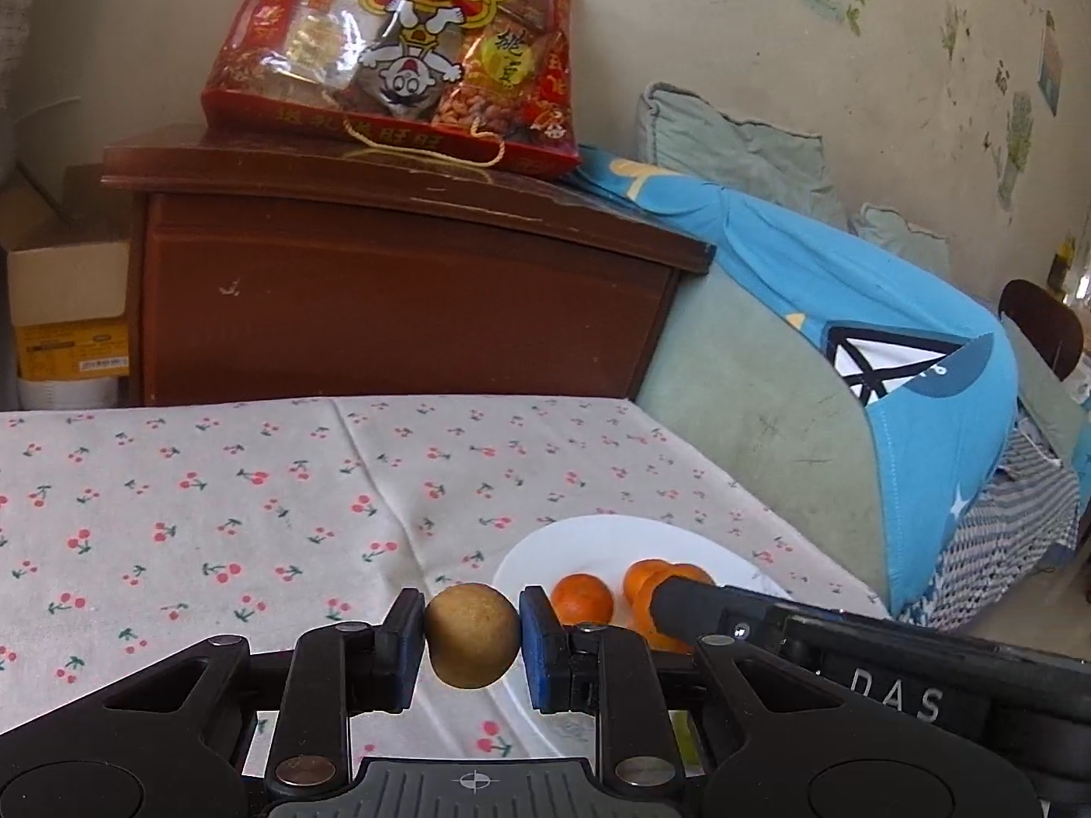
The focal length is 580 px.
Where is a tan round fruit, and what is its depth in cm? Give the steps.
Location: (469, 621)
Endpoints: (472, 584), (472, 688)
Size in pixels = 688 - 584 = 104 px
Real size ≈ 2.5 cm
Depth = focal length * real size / size in pixels = 580 * 2.5 / 104 = 13.9 cm
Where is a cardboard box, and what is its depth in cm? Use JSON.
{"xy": [68, 255], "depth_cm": 38.3}
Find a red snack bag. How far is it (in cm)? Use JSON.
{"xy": [387, 35], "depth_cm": 43.3}
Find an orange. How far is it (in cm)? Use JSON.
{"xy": [581, 596], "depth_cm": 25.9}
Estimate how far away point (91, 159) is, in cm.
54.4
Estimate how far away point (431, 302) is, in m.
0.414
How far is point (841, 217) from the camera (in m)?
0.844
